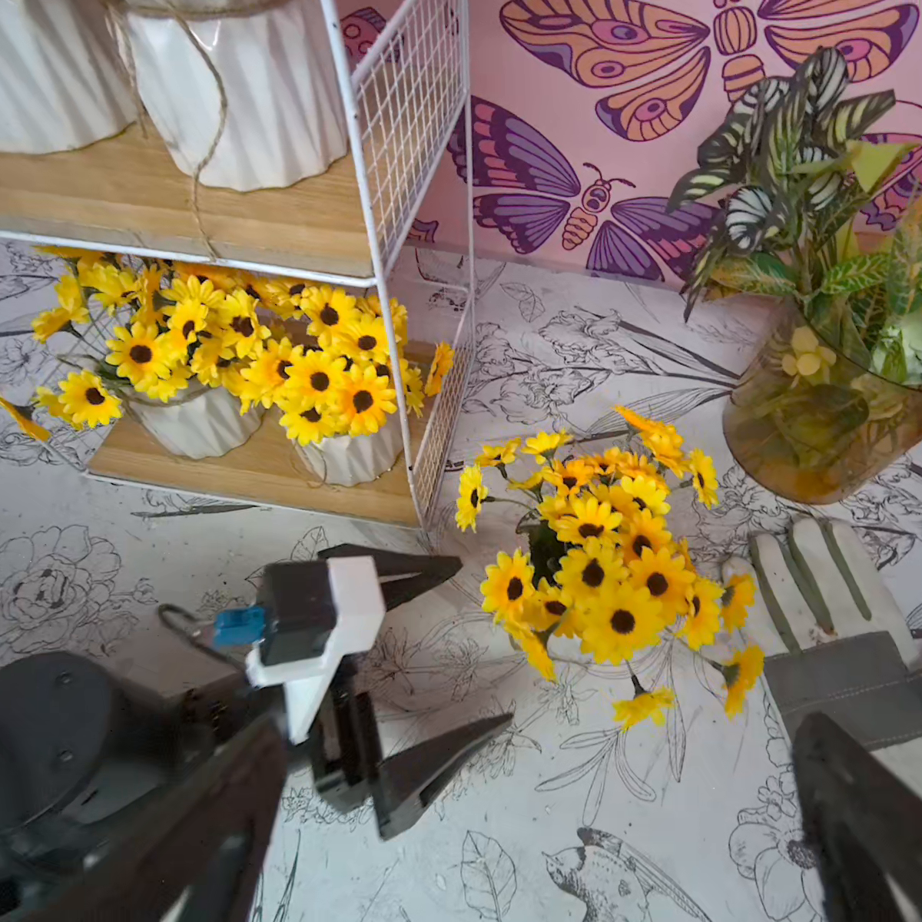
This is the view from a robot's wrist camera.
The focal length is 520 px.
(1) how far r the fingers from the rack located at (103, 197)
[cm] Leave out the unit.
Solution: 31.0
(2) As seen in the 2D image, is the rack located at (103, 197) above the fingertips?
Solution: yes
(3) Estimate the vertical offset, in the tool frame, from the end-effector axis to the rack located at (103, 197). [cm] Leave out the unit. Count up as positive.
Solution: 7.9
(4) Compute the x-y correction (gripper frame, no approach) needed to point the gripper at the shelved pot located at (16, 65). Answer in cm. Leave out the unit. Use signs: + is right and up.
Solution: -24.4, 13.1
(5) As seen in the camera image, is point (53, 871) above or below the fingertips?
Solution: below
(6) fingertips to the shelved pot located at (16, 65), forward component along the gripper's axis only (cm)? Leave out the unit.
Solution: 22.3
